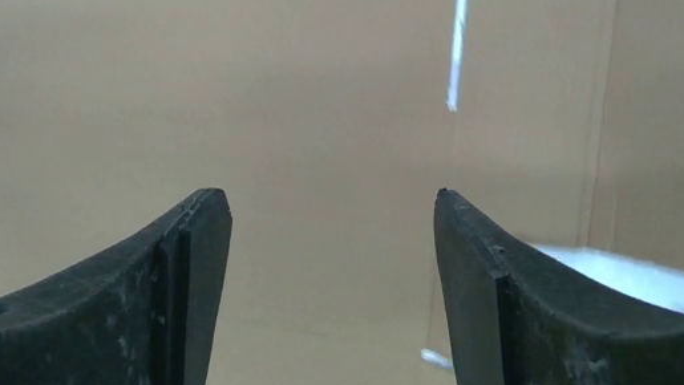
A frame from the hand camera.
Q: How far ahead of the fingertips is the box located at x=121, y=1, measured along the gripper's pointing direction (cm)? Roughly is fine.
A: 16
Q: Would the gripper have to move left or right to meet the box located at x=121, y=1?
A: left
